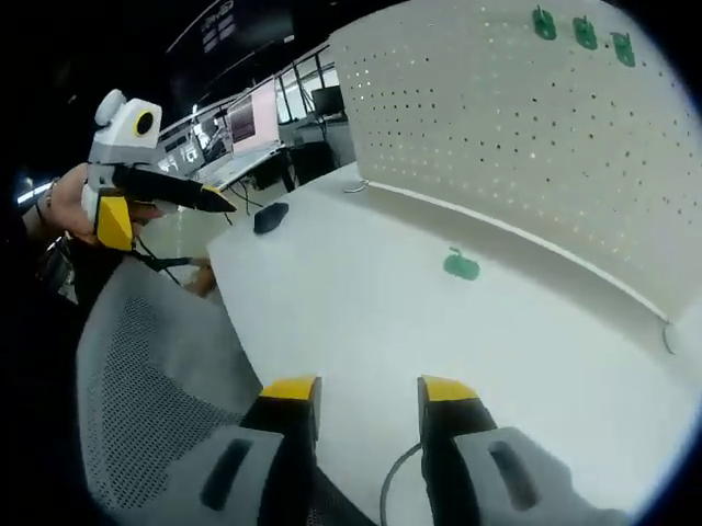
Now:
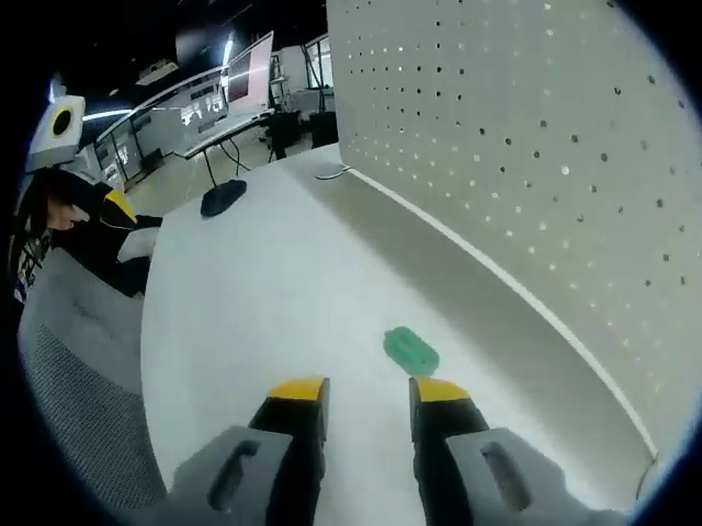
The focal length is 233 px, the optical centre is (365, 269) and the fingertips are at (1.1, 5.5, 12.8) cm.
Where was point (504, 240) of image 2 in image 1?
[508, 207]
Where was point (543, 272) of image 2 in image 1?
[546, 222]
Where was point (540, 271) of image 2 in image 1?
[543, 222]
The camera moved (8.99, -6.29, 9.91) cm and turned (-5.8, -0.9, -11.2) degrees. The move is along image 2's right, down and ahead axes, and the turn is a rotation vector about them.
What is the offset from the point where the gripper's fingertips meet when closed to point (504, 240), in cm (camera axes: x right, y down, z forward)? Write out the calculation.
Same point in image 1: (508, 207)
Lens distortion: too large to triangulate
Estimated depth ≈ 18.7 cm
Right of the camera ≈ 12.9 cm
Down from the camera ≈ -2.7 cm
From the fingertips = (right, down, depth) - fingertips = (12.9, -2.7, 18.7) - (1.1, 5.5, 12.8) = (11.8, -8.2, 5.9) cm
Between the fingers? no
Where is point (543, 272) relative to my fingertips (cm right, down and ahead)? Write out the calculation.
Same point in image 1: (546, 222)
Lens distortion: too large to triangulate
Estimated depth ≈ 15.9 cm
Right of the camera ≈ 15.5 cm
Down from the camera ≈ 0.3 cm
From the fingertips = (right, down, depth) - fingertips = (15.5, 0.3, 15.9) - (1.1, 5.5, 12.8) = (14.4, -5.2, 3.1) cm
Between the fingers? no
